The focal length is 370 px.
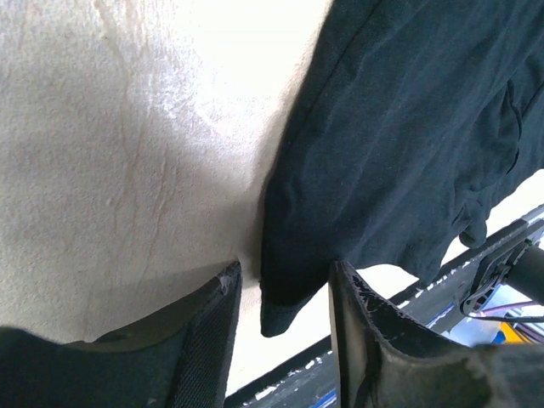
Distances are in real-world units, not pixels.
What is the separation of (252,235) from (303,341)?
0.11 m

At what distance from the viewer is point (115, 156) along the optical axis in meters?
0.10

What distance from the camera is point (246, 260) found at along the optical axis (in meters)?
0.15

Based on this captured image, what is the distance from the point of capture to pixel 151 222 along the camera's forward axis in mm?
118

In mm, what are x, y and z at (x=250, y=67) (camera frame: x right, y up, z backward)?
(-6, 41, -111)

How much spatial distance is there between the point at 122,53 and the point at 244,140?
0.146 ft

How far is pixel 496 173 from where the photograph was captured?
233 millimetres

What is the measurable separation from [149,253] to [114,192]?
0.03 metres

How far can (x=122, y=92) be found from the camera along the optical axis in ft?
0.31

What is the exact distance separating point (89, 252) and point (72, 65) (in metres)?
0.05

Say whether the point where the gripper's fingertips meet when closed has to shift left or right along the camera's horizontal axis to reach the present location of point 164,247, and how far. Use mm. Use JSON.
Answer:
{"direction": "left", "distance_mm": 44}

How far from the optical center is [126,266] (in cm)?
12.1

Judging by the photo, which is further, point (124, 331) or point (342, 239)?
point (342, 239)

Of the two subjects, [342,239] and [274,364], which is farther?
[274,364]

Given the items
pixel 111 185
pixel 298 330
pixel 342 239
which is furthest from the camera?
pixel 298 330

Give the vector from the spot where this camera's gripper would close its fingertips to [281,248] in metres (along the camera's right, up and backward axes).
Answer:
(-0.004, 0.008, -0.002)

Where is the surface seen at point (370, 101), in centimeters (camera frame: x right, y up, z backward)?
(3.8, 4.0, -13.8)

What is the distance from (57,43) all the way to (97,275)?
0.216 ft

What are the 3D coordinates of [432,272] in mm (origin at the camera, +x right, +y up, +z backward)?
(121, -51, -262)

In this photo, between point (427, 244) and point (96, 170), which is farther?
point (427, 244)

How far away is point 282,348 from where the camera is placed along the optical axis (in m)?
0.21

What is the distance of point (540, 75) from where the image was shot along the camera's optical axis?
0.21 metres

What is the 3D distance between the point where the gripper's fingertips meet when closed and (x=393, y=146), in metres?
0.07

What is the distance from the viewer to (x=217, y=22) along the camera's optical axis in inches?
3.89

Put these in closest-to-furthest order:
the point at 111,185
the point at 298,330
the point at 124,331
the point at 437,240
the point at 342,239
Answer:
the point at 124,331, the point at 111,185, the point at 342,239, the point at 298,330, the point at 437,240

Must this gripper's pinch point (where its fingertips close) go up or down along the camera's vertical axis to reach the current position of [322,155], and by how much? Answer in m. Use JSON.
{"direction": "up", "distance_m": 0.045}

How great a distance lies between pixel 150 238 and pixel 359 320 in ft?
0.23
